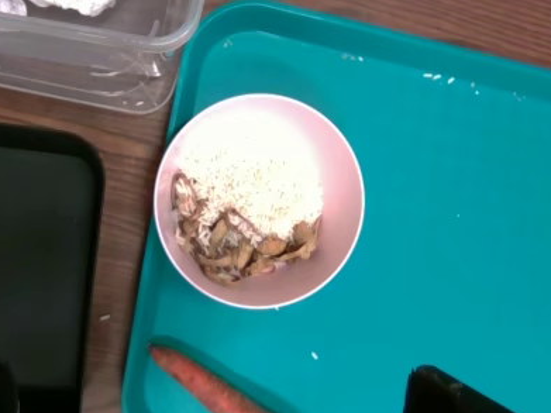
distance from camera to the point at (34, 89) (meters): 0.27
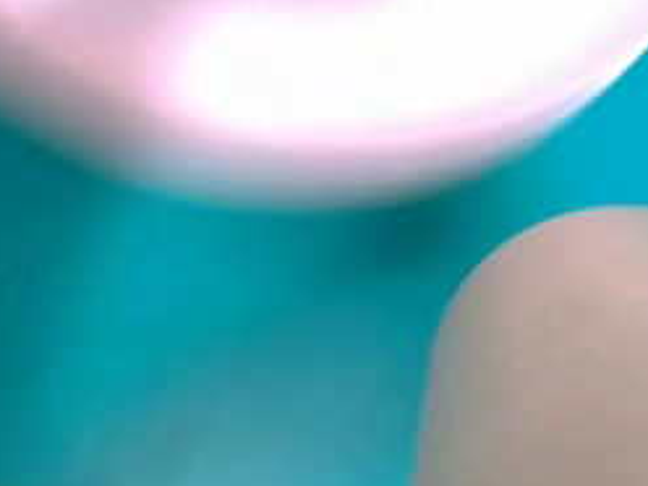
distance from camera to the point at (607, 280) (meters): 0.11
